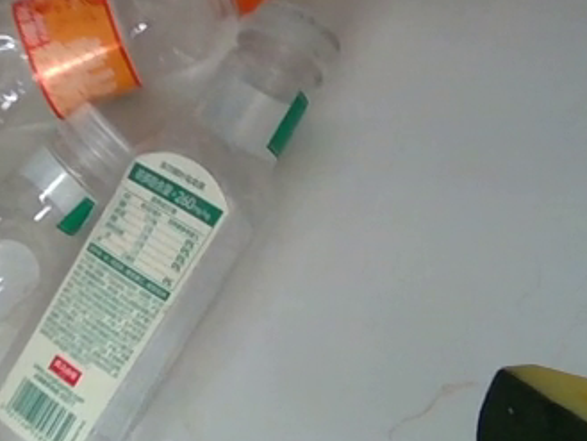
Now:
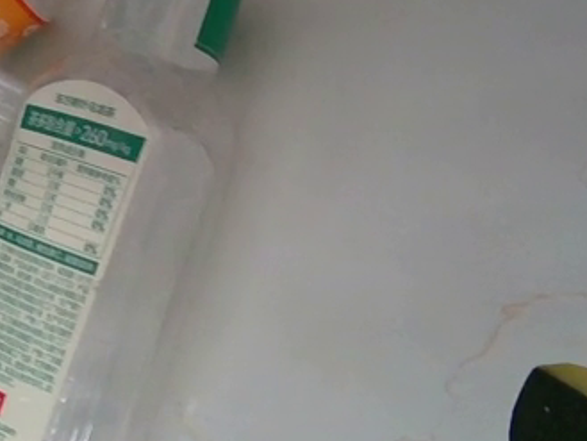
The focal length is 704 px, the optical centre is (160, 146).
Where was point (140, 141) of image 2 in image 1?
[218, 212]
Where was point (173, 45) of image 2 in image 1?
[247, 136]
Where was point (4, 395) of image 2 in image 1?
[80, 373]
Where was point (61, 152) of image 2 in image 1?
[158, 206]
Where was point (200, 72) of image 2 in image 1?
[262, 161]
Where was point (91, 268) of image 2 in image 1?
[164, 296]
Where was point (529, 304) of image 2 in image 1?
[462, 387]
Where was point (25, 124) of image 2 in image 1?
[132, 177]
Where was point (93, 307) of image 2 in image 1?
[159, 324]
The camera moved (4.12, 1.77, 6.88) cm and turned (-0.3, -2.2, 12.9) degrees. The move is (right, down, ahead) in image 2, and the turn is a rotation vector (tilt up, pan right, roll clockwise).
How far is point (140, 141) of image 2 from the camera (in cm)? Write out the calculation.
In image 1: (218, 212)
Lens distortion: small
With the camera's turn undone = (218, 212) rotated by (0.3, 2.2, -12.9) degrees = (258, 191)
Parallax in x = 258 − 140 = 118 px
Pixels from centre = 258 − 160 = 98 px
Depth = (focal length × move right − pixels from centre × move ahead) ÷ parallax = (704 × 4.12 − 98 × 6.88) ÷ 118 = (2900.48 − 674.24) ÷ 118 = 2226.24 ÷ 118 = 18.9 cm
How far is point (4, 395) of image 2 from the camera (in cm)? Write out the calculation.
In image 1: (80, 373)
Lens distortion: small
With the camera's turn undone = (80, 373) rotated by (0.3, 2.2, -12.9) degrees = (159, 378)
Parallax in x = 159 − 4 = 155 px
Pixels from centre = 159 − 160 = -1 px
Depth = (focal length × move right − pixels from centre × move ahead) ÷ parallax = (704 × 4.12 − (-1) × 6.88) ÷ 155 = (2900.48 − (-6.88)) ÷ 155 = 2907.36 ÷ 155 = 18.8 cm
